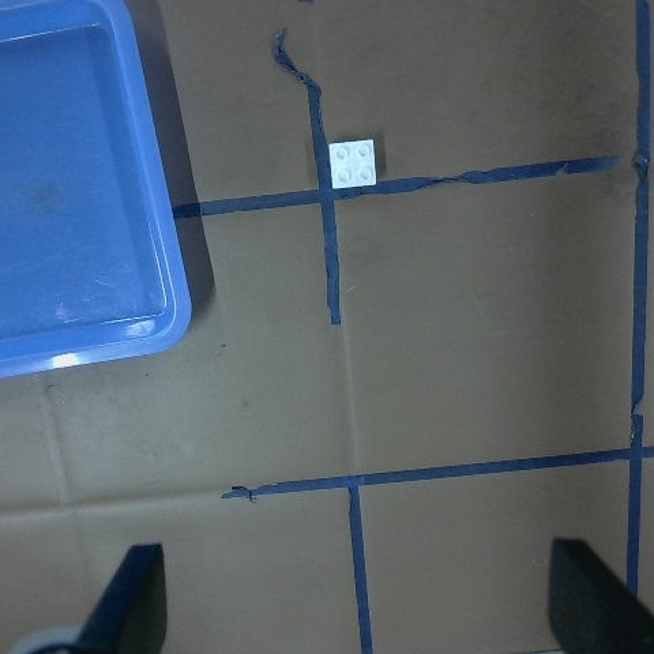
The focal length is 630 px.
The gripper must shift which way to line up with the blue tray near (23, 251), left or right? left
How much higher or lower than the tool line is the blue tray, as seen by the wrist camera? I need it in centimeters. 8.6 cm up
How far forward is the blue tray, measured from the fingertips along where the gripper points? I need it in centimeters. 34.1 cm
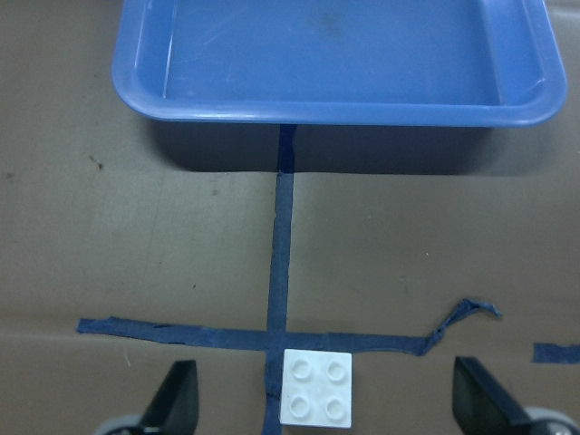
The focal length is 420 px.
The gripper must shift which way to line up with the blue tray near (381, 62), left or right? right
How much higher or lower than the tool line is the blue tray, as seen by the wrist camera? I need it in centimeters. 15.1 cm up
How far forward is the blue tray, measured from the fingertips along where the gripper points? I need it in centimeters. 13.9 cm
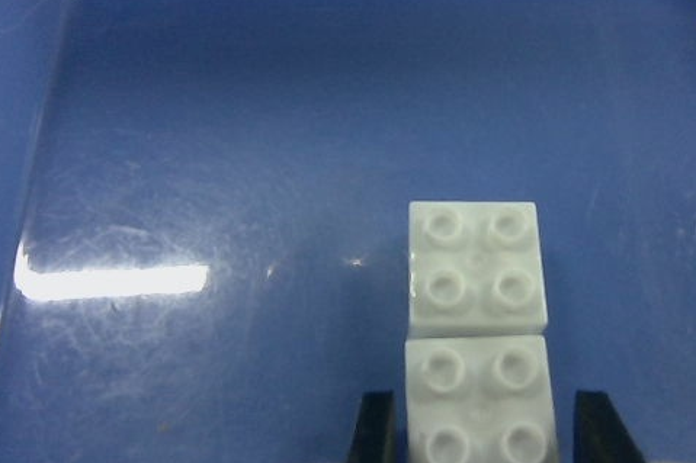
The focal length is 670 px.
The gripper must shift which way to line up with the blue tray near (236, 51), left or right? left
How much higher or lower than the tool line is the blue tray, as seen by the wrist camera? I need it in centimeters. 9.7 cm up
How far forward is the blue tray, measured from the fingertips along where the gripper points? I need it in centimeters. 6.1 cm
